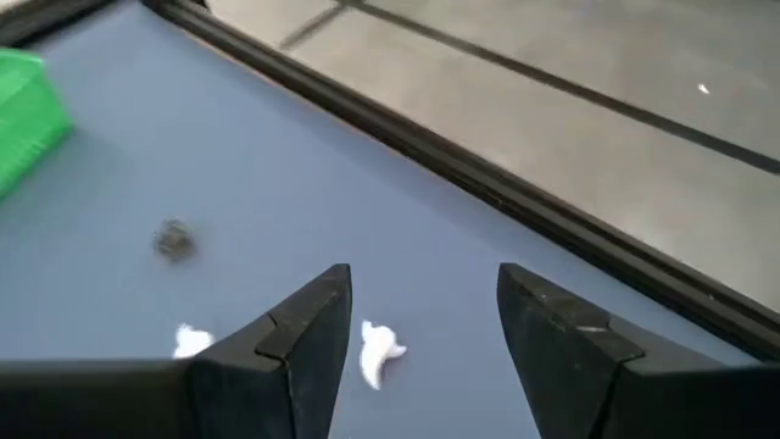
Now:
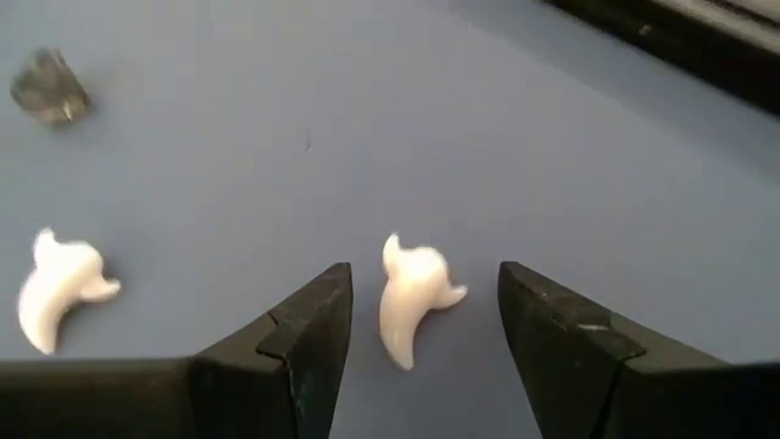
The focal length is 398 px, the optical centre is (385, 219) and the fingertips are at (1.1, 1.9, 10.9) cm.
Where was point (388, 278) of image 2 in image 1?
[363, 343]
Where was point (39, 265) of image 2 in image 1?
[184, 344]
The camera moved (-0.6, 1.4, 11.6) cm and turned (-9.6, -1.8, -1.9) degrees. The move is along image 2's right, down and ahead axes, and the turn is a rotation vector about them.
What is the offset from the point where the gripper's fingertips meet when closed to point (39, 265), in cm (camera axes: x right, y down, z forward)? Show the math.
Same point in image 1: (184, 344)
Lens distortion: small
Corrected for the turn = (184, 344) rotated by (9.6, 1.8, 1.9) degrees = (203, 266)
Shift in x = 203 - 39 = 164 px
Pixels from centre = 203 - 385 = -182 px
Depth = (focal length * move right - pixels from centre * move ahead) / shift = (398 * (-0.6) - (-182) * 11.6) / 164 = (-238.8 - (-2111.2)) / 164 = 1872.4 / 164 = 11.4 cm
Right of the camera = (x - centre x) * depth / focal length = (39 - 385) * 11.4 / 398 = -9.9 cm
Down from the camera = (y - centre y) * depth / focal length = (265 - 219) * 11.4 / 398 = 1.3 cm
Offset = (right, down, depth) - fingertips = (-9.9, 1.3, 11.4) - (1.1, 1.9, 10.9) = (-11.0, -0.6, 0.5) cm
Would closing now pinch that exact spot? no
